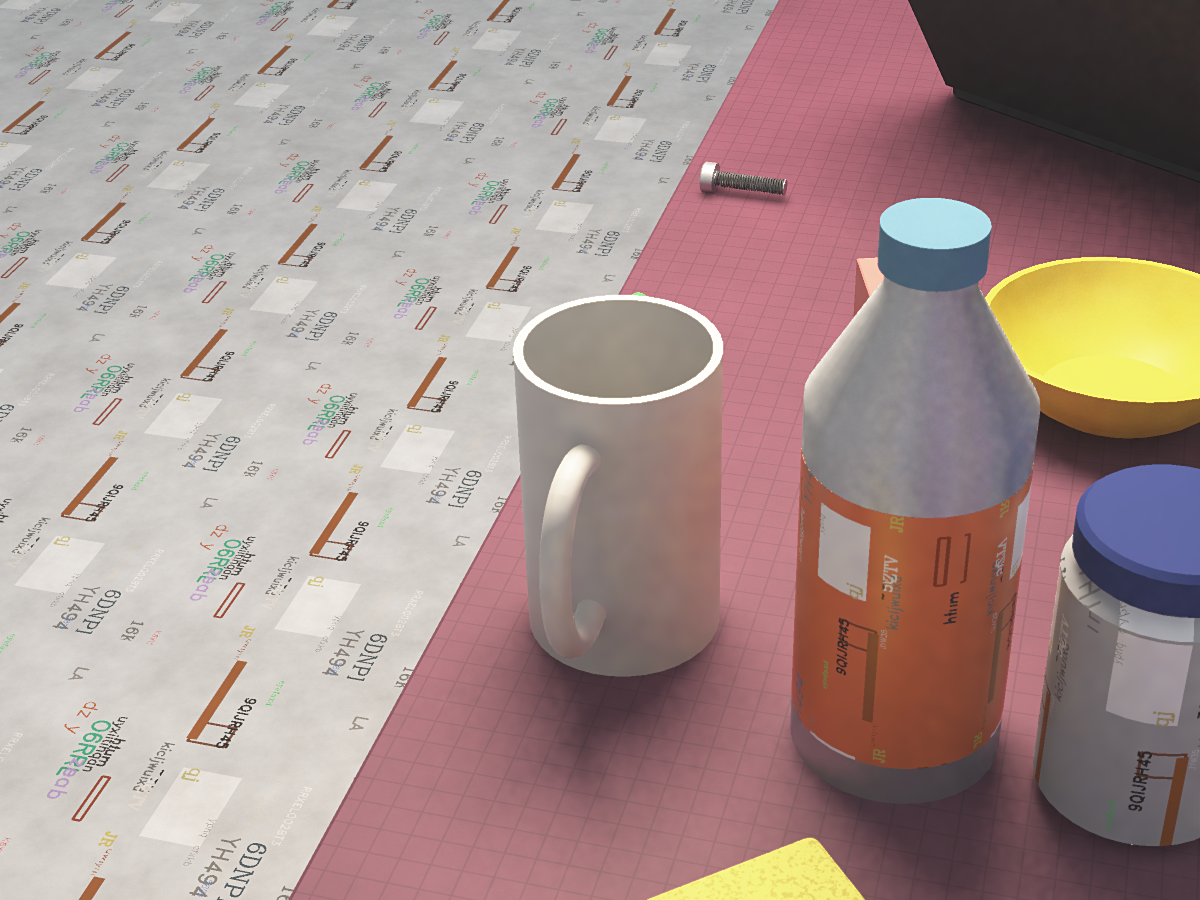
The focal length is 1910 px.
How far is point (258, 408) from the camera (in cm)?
204.9
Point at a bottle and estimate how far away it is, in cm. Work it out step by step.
Pixel: (912, 521)
Edges: (799, 495), (1028, 506)
Span in the image = √((1028 - 799)² + (506 - 495)²) = 229 px
Actual span ≈ 6.6 cm
Depth = focal length · actual span / span in the image = 1910 · 6.6 / 229 = 55.0 cm
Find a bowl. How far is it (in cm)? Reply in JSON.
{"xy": [1107, 342], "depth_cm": 80.5}
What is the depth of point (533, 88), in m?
2.732
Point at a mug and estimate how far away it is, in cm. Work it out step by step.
Pixel: (621, 481)
Edges: (618, 295), (618, 675)
Span in the image = 675 - 295 = 380 px
Actual span ≈ 12.8 cm
Depth = focal length · actual span / span in the image = 1910 · 12.8 / 380 = 64.3 cm
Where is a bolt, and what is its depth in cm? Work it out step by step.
Pixel: (737, 181)
Edges: (700, 176), (786, 188)
Span in the image = √((786 - 700)² + (188 - 176)²) = 87 px
Actual span ≈ 4.3 cm
Depth = focal length · actual span / span in the image = 1910 · 4.3 / 87 = 94.4 cm
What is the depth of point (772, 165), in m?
0.971
